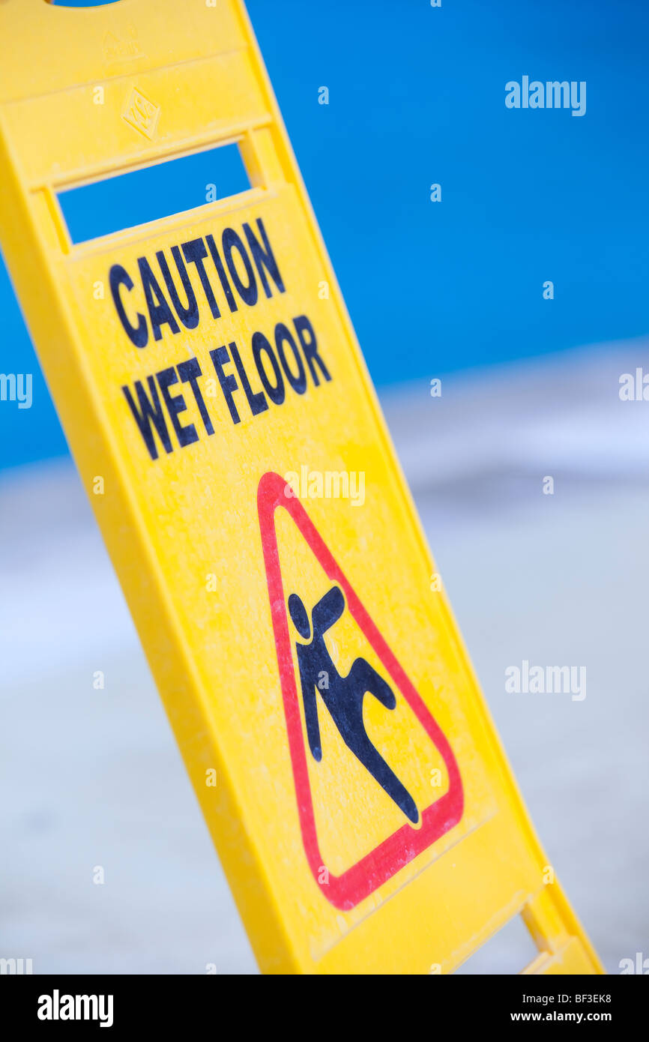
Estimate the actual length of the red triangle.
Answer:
0.229 m
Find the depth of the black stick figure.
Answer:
1.001 m
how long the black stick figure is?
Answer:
0.141 m
